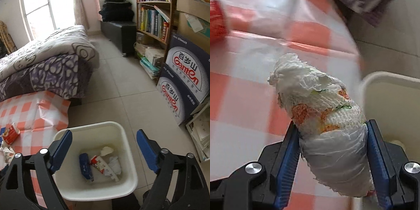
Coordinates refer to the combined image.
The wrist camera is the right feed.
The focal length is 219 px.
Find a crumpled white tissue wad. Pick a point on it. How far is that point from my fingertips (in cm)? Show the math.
Where the fingertips would meet: pixel (332, 131), depth ~ 13.1 cm
Crumpled white tissue wad: pixel (327, 119), depth ~ 10.4 cm
Ahead = object depth - fingertip depth = 10.4 - 13.1 = -2.7 cm
Right of the fingertips ~ -0.3 cm
Down from the fingertips ~ -1.3 cm
Straight-line distance = sqrt(ahead**2 + right**2 + down**2) = sqrt((-2.7)**2 + (-0.3)**2 + (-1.3)**2) = 3.0 cm
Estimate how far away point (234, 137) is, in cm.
20.5
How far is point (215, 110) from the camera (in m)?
0.213
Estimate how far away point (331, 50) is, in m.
0.299
